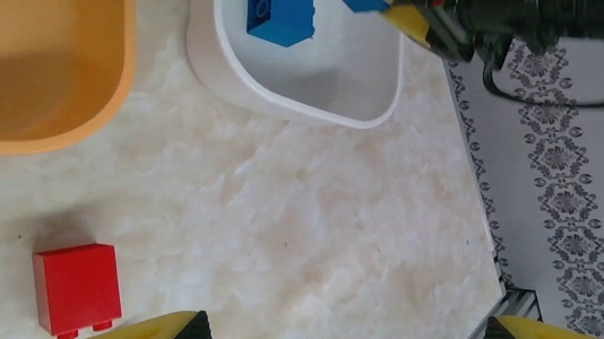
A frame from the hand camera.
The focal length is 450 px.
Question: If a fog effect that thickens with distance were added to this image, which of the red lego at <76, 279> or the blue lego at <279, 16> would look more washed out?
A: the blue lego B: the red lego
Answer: A: the blue lego

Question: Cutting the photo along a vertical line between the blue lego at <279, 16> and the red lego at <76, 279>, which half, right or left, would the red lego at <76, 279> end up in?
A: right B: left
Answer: B: left

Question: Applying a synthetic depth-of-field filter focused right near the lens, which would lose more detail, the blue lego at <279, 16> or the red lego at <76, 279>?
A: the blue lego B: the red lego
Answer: A: the blue lego

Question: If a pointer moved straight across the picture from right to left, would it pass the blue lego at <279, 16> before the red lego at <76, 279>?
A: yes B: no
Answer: A: yes

